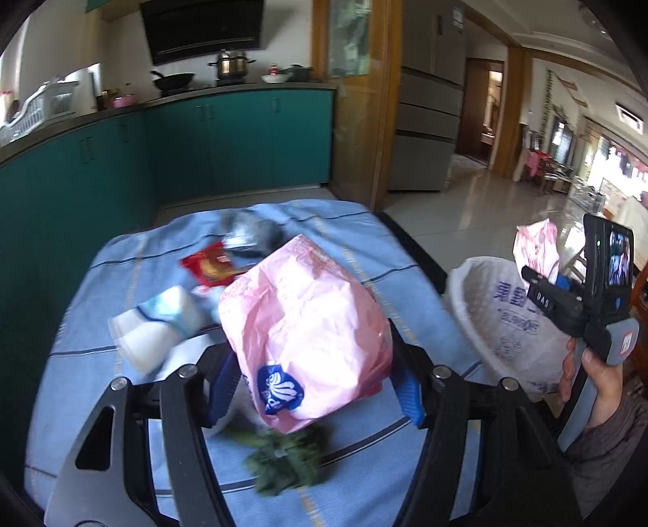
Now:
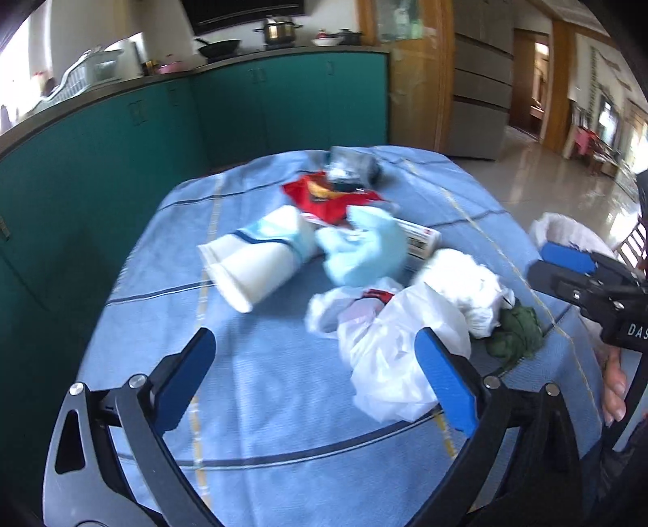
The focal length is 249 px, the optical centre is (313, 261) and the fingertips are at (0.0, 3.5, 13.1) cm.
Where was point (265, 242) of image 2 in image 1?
[155, 321]
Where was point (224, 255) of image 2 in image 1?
[126, 331]
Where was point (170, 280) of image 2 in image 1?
[97, 340]
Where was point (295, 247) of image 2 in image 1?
[179, 326]
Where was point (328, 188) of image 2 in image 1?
[223, 262]
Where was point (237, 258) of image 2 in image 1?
[135, 335]
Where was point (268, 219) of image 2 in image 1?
[163, 296]
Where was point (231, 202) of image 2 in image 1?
[149, 265]
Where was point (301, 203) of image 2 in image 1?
[198, 275]
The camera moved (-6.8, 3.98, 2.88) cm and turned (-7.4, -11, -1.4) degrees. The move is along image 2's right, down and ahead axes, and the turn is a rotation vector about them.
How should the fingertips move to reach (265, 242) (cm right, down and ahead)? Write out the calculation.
In image 1: (155, 321)
Lens distortion: too large to triangulate
Depth ≈ 18.9 cm
Right of the camera = (x − centre x) × depth / focal length = (265 − 313) × 18.9 / 249 = -3.6 cm
Down from the camera = (y − centre y) × depth / focal length = (242 − 261) × 18.9 / 249 = -1.4 cm
From the fingertips = (right, down, depth) − fingertips = (-3.6, -1.4, 18.9) − (0.0, 3.5, 13.1) = (-3.6, -4.9, 5.8) cm
Between the fingers? no
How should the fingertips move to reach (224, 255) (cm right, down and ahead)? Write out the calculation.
In image 1: (126, 331)
Lens distortion: too large to triangulate
Depth ≈ 18.0 cm
Right of the camera ≈ -6.8 cm
Down from the camera ≈ -0.5 cm
From the fingertips = (right, down, depth) − fingertips = (-6.8, -0.5, 18.0) − (0.0, 3.5, 13.1) = (-6.8, -4.0, 4.9) cm
Between the fingers? no
